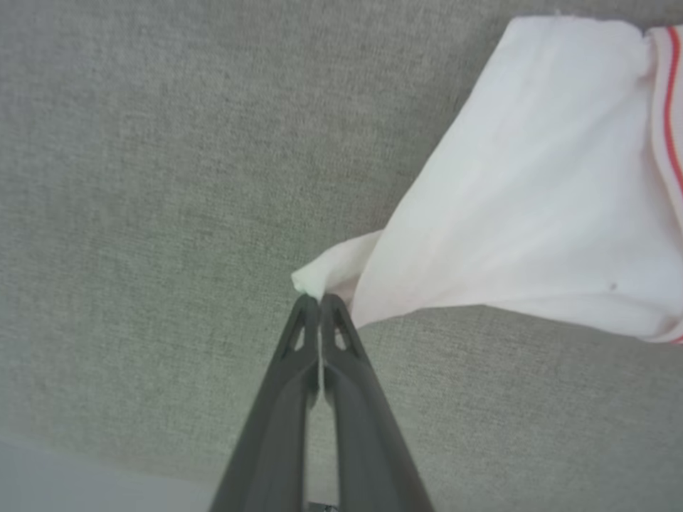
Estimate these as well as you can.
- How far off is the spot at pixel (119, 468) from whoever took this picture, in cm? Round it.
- The depth is 15 cm.
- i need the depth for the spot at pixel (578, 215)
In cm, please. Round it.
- 11 cm.
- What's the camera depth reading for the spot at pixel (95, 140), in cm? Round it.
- Roughly 12 cm.
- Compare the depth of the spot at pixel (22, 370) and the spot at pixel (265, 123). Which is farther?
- The more distant is the spot at pixel (22, 370).
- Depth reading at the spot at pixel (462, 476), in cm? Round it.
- About 16 cm.
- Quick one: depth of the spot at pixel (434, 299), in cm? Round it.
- The camera is 12 cm from the spot at pixel (434, 299).
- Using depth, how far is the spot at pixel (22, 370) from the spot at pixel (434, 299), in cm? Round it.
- I get 17 cm.
